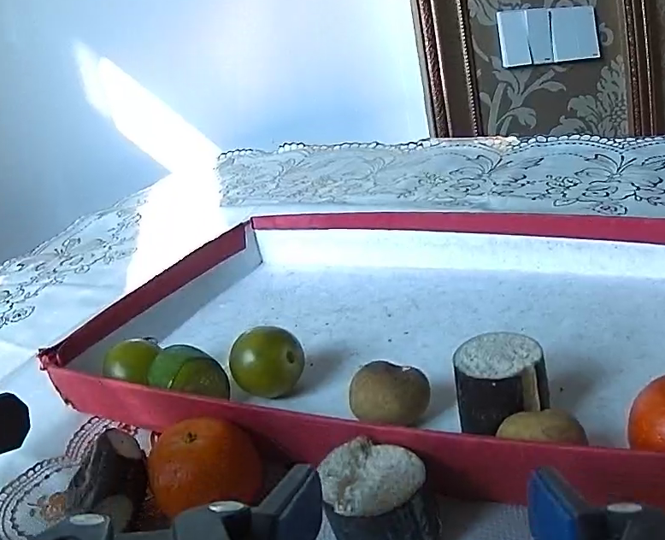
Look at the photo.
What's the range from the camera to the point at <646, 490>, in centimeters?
16.6

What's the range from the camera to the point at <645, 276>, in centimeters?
31.5

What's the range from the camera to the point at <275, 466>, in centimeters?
24.1

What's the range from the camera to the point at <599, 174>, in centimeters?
50.4

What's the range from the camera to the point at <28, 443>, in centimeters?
29.8

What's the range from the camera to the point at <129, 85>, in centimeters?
92.6

